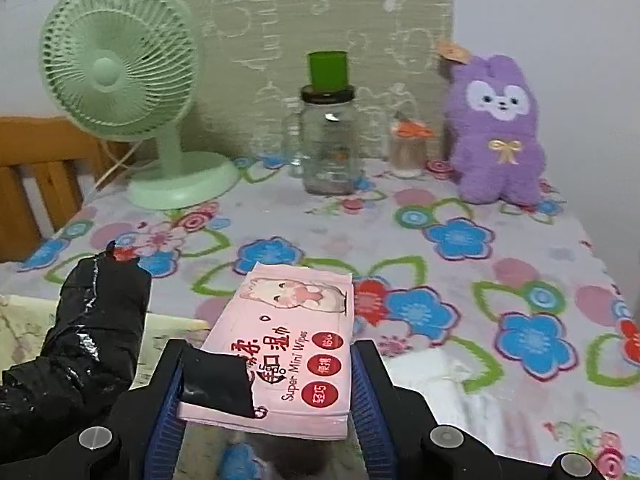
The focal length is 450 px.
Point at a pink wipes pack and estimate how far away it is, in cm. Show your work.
Pixel: (287, 319)
Edges: (205, 342), (349, 357)
Size in the image = √((349 - 205)² + (357 - 342)²) = 145 px
Real size ≈ 3.8 cm
Distance = focal length × real size / size in the image = 450 × 3.8 / 145 = 11.8 cm
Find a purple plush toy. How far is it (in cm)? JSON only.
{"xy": [492, 110], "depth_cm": 51.4}
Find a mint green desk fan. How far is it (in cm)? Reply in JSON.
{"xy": [118, 48], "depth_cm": 45.1}
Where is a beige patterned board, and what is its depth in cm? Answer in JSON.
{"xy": [259, 32], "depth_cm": 62.9}
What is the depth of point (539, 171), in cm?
51.1
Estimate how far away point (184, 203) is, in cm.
60.8
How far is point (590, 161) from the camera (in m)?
0.60
